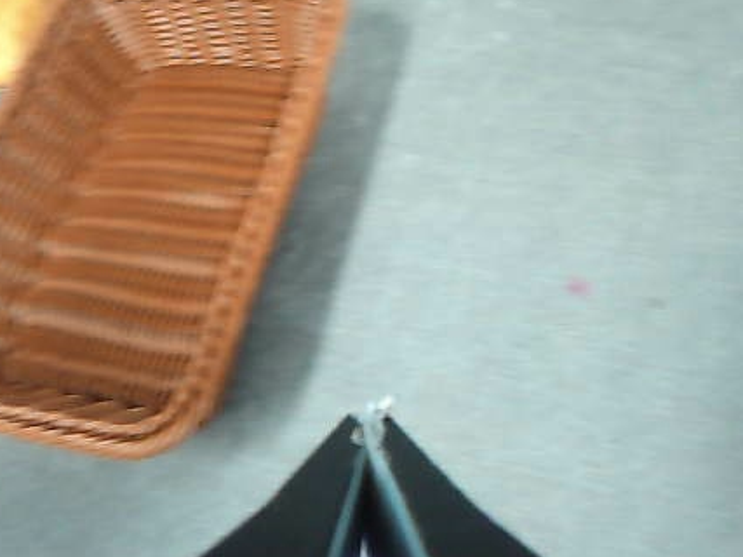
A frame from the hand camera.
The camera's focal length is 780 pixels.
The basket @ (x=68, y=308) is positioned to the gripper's left.
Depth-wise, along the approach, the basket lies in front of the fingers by thirty centimetres.
